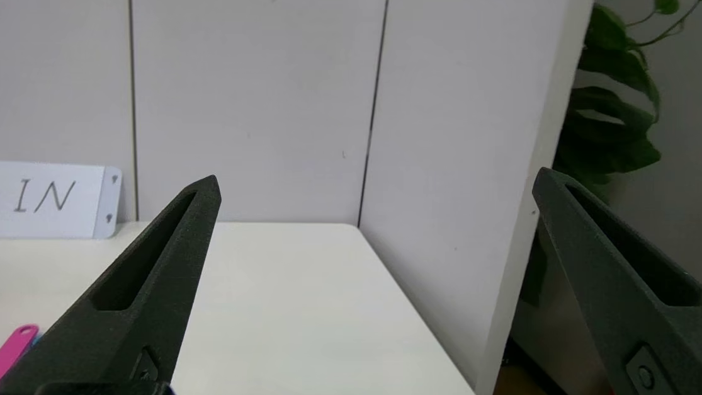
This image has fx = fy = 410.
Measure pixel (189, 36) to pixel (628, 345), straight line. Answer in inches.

Approximately 27.5 in

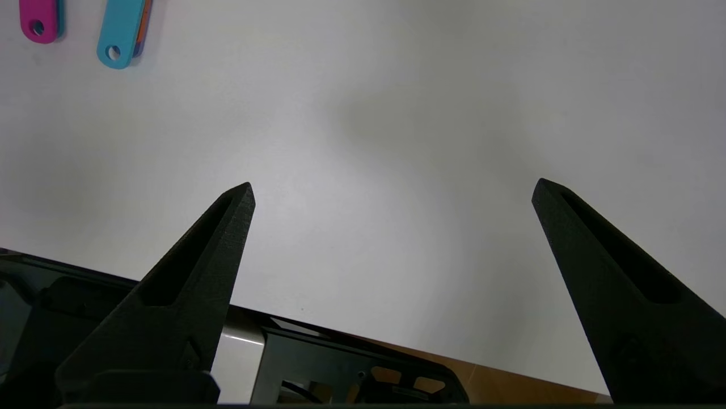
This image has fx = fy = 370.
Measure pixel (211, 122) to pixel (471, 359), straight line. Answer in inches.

Approximately 10.9 in

